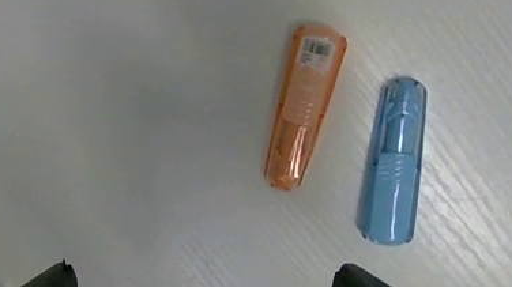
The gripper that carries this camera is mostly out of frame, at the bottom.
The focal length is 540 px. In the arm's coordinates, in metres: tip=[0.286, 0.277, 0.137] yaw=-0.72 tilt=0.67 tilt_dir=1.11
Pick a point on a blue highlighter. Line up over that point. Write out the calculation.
Blue highlighter: at (387, 223)
Where the gripper would land: (260, 179)
Gap right in the picture ~ 0.066 m
Gap up in the picture ~ -0.019 m
Picture right, in the arm's axes = (cos(yaw), sin(yaw)) = (cos(-0.72), sin(-0.72)) = (0.752, -0.659)
Picture up, in the arm's axes = (-sin(yaw), cos(yaw)) = (0.659, 0.752)
Move = gap right * picture right + gap up * picture up = 0.066 * (0.752, -0.659) + (-0.019) * (0.659, 0.752) = (0.037, -0.058) m
Goal = tip + move = (0.286, 0.277) + (0.037, -0.058) = (0.323, 0.219) m
Distance to move = sqrt(0.037**2 + (-0.058)**2) = 0.069 m
Lined up before the move (within 0.02 m)? 0.069 >= 0.02, so no
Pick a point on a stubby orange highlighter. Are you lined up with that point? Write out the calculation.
Stubby orange highlighter: at (317, 48)
Where the gripper would land: (260, 179)
Gap right in the picture ~ 0.028 m
Gap up in the picture ~ 0.068 m
Picture right, in the arm's axes = (cos(yaw), sin(yaw)) = (cos(-0.72), sin(-0.72)) = (0.752, -0.659)
Picture up, in the arm's axes = (-sin(yaw), cos(yaw)) = (0.659, 0.752)
Move = gap right * picture right + gap up * picture up = 0.028 * (0.752, -0.659) + 0.068 * (0.659, 0.752) = (0.066, 0.033) m
Goal = tip + move = (0.286, 0.277) + (0.066, 0.033) = (0.352, 0.310) m
Distance to move = sqrt(0.066**2 + 0.033**2) = 0.074 m
Lined up (within 0.02 m)? 0.074 >= 0.02, so no
